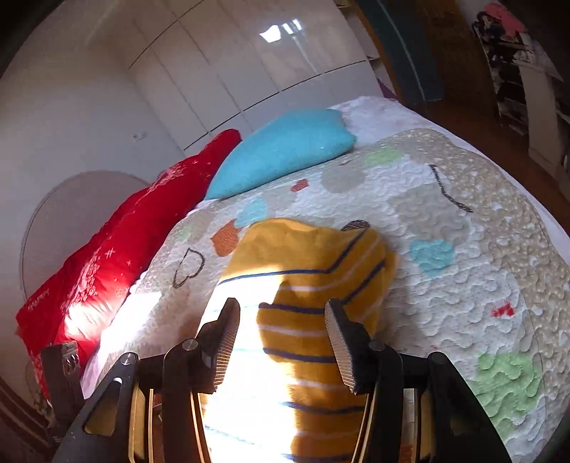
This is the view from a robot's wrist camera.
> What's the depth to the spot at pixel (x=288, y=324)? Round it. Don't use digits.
Seven inches.
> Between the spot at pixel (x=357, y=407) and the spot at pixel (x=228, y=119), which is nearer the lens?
The spot at pixel (x=357, y=407).
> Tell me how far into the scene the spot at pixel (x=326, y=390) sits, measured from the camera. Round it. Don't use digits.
Five inches.
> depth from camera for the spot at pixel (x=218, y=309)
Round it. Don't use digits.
Nine inches.
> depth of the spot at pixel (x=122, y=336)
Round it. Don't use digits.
Sixteen inches.
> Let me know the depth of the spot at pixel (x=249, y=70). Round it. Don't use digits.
Fifty-seven inches.
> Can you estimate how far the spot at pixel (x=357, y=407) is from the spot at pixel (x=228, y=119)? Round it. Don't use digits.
Eighty-nine inches.
